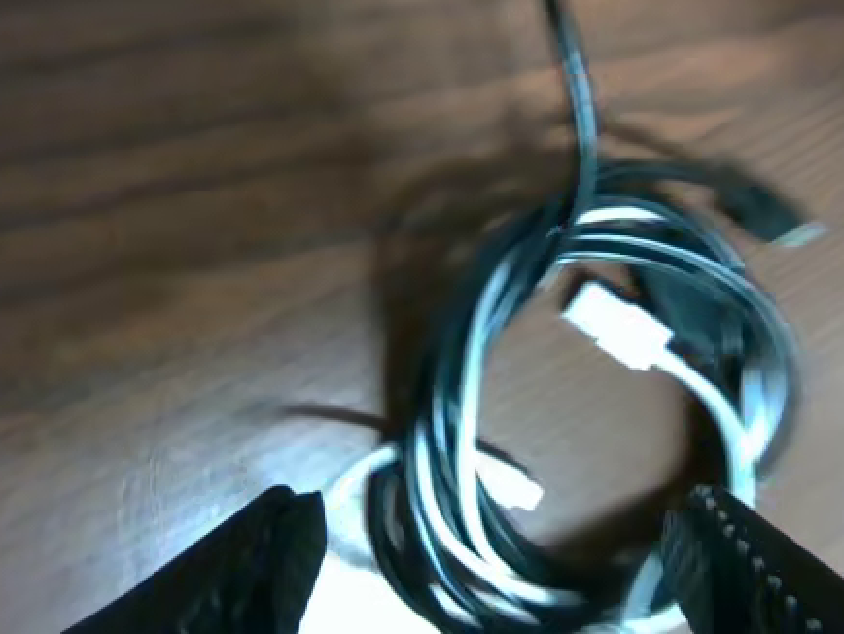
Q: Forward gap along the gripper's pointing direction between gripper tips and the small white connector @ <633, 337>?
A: 78 millimetres
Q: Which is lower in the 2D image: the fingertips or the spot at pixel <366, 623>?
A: the spot at pixel <366, 623>
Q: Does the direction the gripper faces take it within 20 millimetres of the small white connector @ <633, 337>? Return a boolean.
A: false
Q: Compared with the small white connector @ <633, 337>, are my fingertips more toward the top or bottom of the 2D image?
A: bottom
